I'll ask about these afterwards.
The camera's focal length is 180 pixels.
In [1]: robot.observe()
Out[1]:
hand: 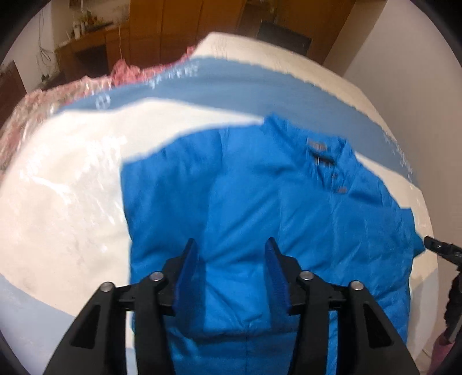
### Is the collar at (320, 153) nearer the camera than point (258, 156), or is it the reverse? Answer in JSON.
{"answer": "point (258, 156)"}

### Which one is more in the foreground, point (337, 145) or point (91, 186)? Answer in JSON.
{"answer": "point (91, 186)"}

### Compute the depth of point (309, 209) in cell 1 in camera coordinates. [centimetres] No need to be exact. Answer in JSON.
{"answer_cm": 20}

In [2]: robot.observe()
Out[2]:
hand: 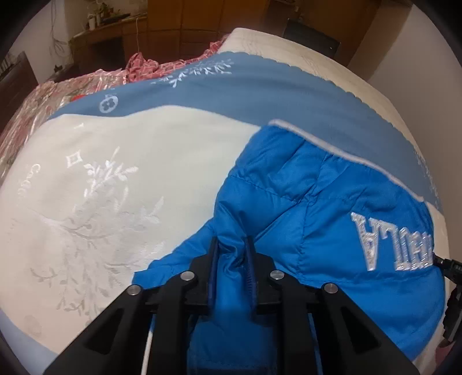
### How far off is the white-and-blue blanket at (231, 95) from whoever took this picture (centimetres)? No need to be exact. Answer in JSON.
{"answer_cm": 22}

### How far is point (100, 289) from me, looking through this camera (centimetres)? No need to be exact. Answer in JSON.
{"answer_cm": 10}

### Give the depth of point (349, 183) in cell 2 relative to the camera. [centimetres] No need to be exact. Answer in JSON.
{"answer_cm": 14}

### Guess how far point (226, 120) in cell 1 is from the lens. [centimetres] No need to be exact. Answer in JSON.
{"answer_cm": 26}

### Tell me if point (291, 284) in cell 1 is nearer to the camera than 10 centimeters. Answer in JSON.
{"answer": true}

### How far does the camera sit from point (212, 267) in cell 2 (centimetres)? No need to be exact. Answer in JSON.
{"answer_cm": 8}

